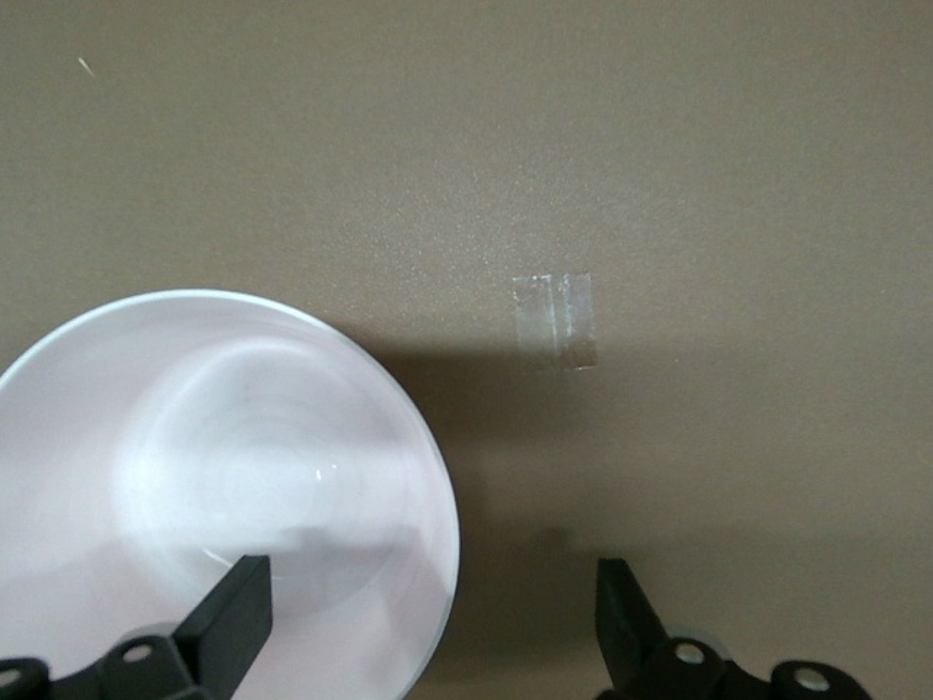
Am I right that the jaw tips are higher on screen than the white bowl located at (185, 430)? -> no
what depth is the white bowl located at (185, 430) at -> 17.0 cm
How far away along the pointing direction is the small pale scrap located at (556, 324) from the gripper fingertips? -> 1.3 cm
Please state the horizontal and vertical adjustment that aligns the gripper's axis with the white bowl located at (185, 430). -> left 7.6 cm; up 3.9 cm
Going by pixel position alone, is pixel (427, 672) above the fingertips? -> no
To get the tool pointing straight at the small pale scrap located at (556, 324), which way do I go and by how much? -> right 3.6 cm; up 7.1 cm
